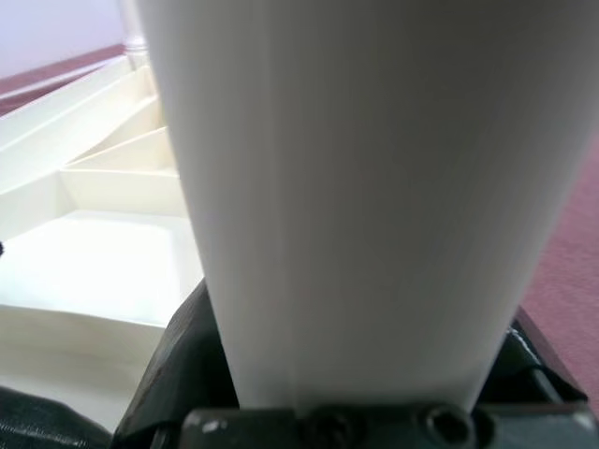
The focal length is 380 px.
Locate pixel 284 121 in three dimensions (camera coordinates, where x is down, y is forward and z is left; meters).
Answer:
(-0.012, 0.047, 0.002)

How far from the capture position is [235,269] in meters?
0.061

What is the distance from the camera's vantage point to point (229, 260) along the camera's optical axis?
0.200 feet

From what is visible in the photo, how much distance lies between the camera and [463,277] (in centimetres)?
5.6

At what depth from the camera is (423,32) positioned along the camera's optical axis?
0.040 m

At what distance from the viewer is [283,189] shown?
0.051 m

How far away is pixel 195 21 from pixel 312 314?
4.4cm

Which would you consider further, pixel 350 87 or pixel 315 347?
pixel 315 347

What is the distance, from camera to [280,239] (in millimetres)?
55

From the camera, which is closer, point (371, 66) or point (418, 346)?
point (371, 66)

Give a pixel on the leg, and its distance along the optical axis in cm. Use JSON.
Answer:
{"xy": [364, 188], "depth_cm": 4.9}

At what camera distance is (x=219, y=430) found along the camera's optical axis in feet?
0.180

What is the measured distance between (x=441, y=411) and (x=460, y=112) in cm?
4.2

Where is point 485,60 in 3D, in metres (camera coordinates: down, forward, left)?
(-0.018, 0.041, -0.020)

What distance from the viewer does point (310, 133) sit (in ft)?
0.153

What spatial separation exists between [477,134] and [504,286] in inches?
1.10
